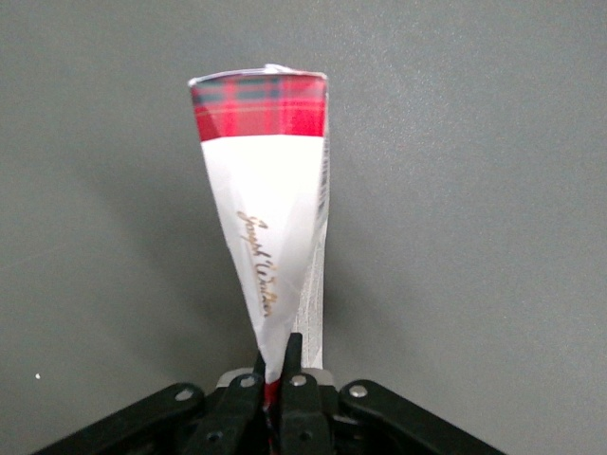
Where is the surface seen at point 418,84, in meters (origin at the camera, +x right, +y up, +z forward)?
(0.063, 0.083, 0.205)

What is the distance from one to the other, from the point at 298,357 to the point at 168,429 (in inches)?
1.99

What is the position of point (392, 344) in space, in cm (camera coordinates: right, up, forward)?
(5.5, -7.2, 23.5)

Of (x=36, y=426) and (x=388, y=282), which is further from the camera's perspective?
(x=36, y=426)

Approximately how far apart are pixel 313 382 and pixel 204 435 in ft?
0.132

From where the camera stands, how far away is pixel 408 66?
20.4 centimetres

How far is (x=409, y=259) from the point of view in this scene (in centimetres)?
22.4

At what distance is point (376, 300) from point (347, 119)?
11.1cm

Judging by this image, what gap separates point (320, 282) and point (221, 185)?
12.6 centimetres

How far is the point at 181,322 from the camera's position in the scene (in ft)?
0.792

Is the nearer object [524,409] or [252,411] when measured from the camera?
[252,411]

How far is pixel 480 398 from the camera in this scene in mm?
239

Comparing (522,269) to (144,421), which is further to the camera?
(522,269)

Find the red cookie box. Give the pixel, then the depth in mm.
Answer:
[270, 227], 113 mm

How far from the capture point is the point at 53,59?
8.43 inches

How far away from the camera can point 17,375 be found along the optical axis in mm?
256

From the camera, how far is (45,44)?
21.3 centimetres

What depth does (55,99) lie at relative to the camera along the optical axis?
0.218 m
